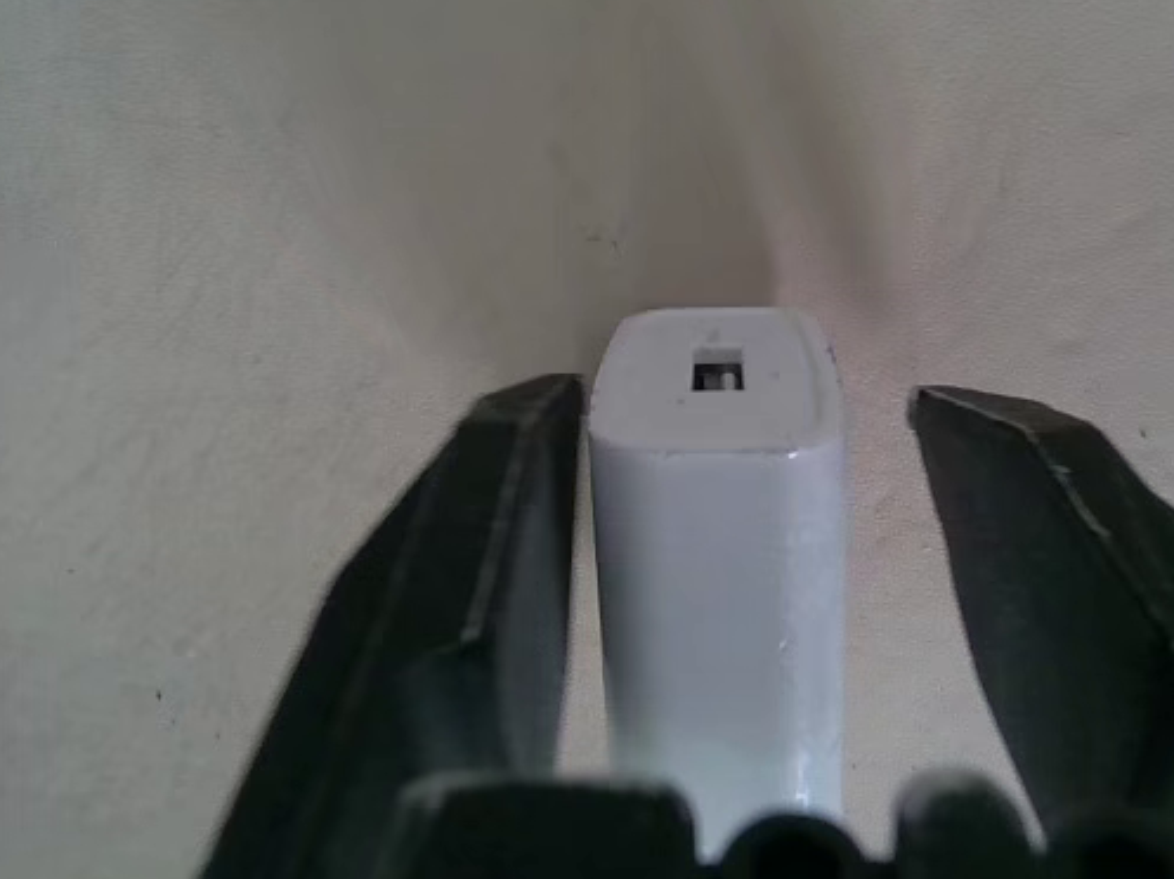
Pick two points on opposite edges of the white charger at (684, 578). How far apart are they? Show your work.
Actual size ≈ 2.3 cm
Opposite edges: (597, 581), (845, 575)
Size in the image = sqrt((845 - 597)^2 + (581 - 575)^2) = 248 px
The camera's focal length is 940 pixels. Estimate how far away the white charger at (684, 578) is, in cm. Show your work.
Depth = focal length * actual size / size in the image = 940 * 2.3 / 248 = 8.7 cm
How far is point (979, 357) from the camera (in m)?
0.112
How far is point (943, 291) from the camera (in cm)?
11.0
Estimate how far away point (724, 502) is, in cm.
8.3
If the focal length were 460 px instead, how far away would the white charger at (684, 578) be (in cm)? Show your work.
Depth = focal length * actual size / size in the image = 460 * 2.3 / 248 = 4.3 cm
